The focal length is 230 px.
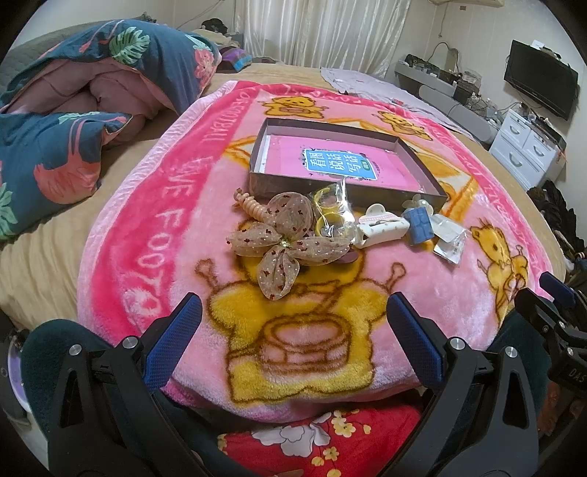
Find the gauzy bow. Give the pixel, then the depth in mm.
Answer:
(286,240), 217 mm

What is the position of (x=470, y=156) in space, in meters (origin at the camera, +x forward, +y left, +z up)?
(0.586, -0.633, 0.274)

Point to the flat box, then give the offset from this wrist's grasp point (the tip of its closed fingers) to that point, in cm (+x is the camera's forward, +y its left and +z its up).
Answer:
(330,128), offset (30.6, -8.0, 25.6)

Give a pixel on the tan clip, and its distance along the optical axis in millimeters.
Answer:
[251,206], 258 millimeters

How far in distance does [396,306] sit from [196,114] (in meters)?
0.571

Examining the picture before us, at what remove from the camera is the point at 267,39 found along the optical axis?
1899 millimetres

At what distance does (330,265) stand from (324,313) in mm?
51

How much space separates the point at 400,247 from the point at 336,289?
4.24 inches

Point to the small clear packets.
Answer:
(449, 239)

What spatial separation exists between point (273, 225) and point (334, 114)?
51.2 centimetres

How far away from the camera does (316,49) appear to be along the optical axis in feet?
6.575

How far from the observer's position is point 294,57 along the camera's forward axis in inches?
81.65

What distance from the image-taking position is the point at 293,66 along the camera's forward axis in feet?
4.212

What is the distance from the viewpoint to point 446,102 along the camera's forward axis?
5.115ft

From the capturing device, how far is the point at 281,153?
0.381m

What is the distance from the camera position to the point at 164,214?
261 millimetres

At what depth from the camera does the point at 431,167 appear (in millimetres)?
447

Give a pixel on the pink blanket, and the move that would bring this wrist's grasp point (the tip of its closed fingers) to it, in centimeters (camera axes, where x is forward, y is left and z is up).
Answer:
[154, 239], offset (10.5, 16.5, 2.9)

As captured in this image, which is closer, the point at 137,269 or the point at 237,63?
the point at 137,269

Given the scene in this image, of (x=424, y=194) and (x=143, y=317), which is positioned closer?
(x=143, y=317)

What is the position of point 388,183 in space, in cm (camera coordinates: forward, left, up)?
(35.7, -16.4, 8.7)

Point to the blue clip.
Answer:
(418, 224)

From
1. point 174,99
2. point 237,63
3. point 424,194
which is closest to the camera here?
point 424,194
